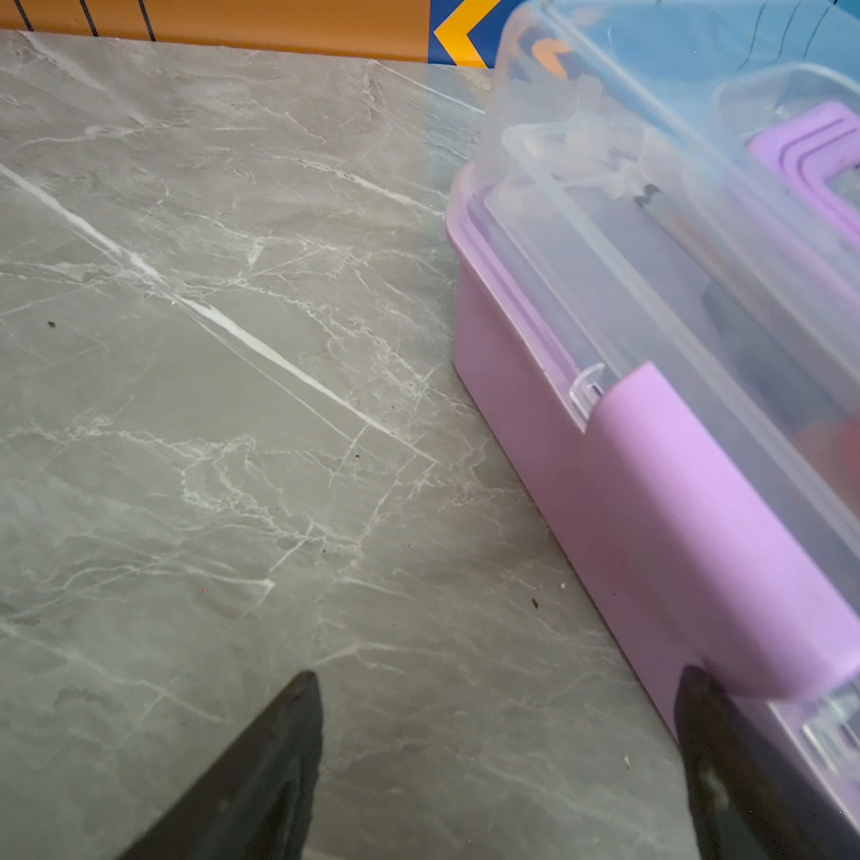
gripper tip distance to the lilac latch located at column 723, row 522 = 5 cm
